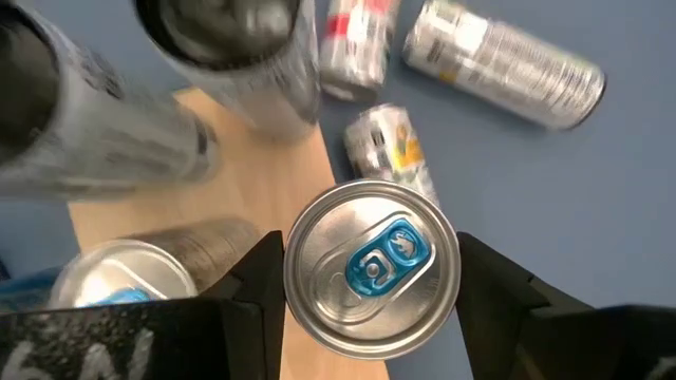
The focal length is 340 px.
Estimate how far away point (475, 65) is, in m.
0.265
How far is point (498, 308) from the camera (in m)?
0.075
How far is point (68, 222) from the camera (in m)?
0.294
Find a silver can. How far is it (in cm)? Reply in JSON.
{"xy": [372, 259], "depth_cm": 9.7}
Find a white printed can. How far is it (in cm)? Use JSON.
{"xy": [120, 141], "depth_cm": 13.5}
